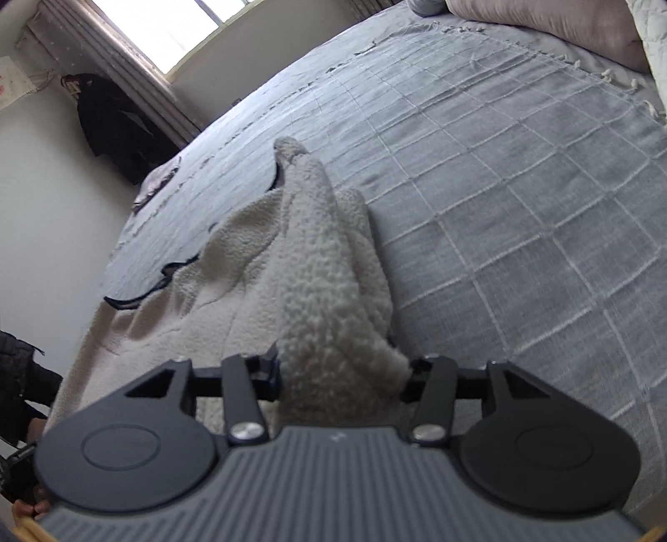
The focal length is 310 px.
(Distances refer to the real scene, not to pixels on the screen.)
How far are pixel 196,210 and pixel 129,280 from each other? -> approximately 285 mm
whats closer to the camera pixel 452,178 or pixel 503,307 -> pixel 503,307
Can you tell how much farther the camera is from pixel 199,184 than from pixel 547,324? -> approximately 617 mm
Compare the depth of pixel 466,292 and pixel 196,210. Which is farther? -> pixel 196,210
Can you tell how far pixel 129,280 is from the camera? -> approximately 686 mm
